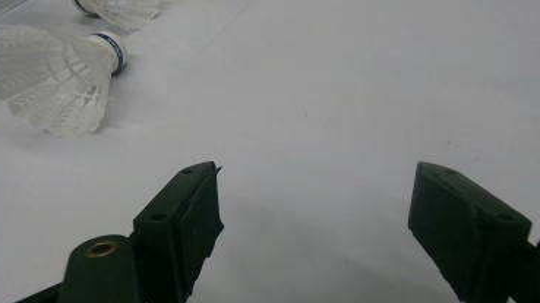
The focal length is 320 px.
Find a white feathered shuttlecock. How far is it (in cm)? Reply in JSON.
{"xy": [56, 66], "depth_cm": 19.3}
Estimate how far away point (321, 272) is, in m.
0.121
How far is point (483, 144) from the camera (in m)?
0.153
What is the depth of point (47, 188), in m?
0.162
